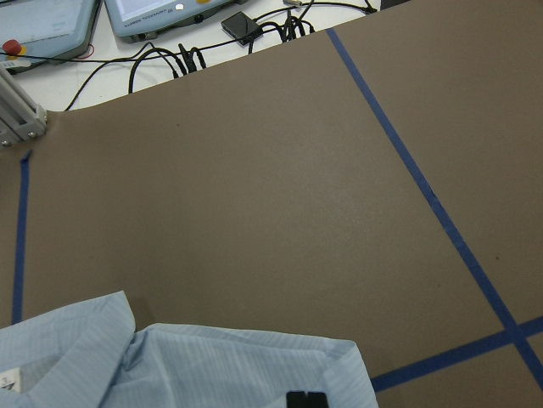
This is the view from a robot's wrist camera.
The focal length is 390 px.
Euclidean distance the spot at pixel (367,266) to the spot at pixel (383,255) (inches): 0.7
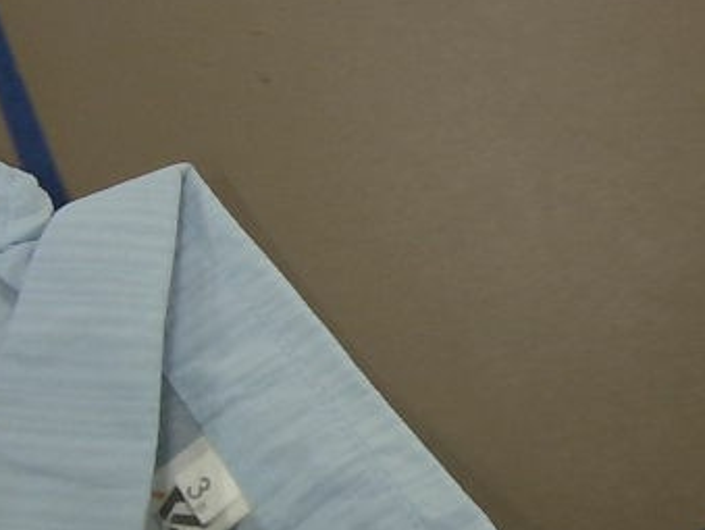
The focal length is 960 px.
Euclidean distance the spot at pixel (333,383) to the spot at pixel (685,449) (inches): 3.3
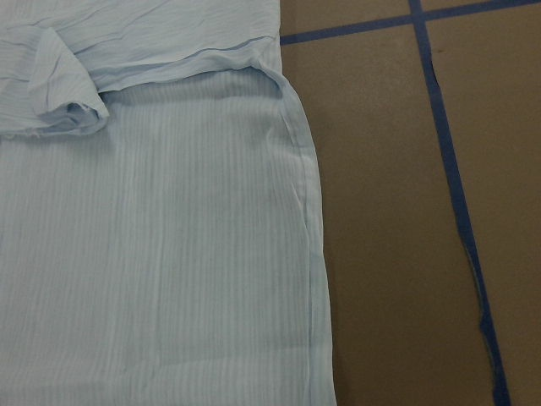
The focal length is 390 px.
Euclidean distance the spot at pixel (528,180) to the spot at pixel (342,312) (inches): 6.5
